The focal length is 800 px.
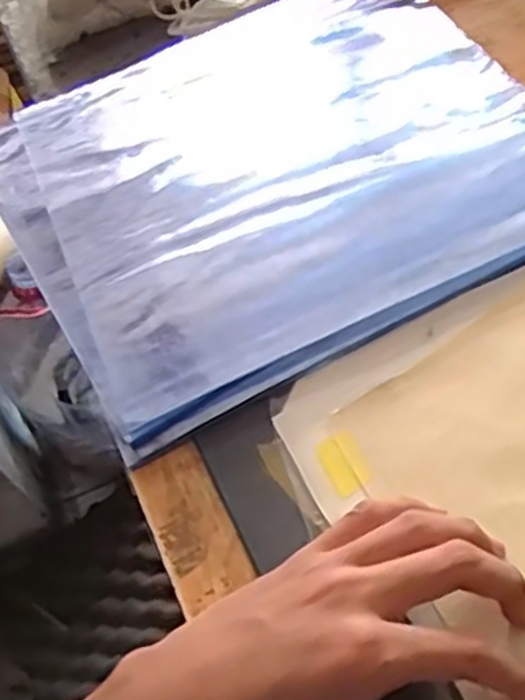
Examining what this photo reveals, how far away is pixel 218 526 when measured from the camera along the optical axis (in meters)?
0.389

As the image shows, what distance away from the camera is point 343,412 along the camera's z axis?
401 mm

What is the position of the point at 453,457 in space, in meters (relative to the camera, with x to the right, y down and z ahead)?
(0.091, 0.050, 0.379)

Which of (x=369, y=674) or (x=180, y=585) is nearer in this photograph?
(x=369, y=674)

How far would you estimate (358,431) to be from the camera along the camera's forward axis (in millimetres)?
396

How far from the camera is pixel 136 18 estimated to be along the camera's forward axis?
2.074 ft

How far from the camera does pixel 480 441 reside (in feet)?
1.244

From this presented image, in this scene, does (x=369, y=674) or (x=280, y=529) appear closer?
(x=369, y=674)

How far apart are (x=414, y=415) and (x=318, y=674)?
0.457ft

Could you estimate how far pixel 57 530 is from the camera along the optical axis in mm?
1332

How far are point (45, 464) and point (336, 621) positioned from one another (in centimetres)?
116.7

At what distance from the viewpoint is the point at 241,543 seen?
384 millimetres

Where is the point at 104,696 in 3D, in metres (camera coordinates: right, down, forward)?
(-0.061, 0.135, 0.338)

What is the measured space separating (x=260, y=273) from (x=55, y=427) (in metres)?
0.887

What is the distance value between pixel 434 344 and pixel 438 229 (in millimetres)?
70

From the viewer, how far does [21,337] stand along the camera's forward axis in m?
1.329

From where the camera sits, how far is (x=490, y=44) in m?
0.556

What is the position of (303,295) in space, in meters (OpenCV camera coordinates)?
(0.023, -0.030, 0.426)

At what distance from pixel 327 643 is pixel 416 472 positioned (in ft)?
0.347

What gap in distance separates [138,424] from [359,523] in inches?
4.90
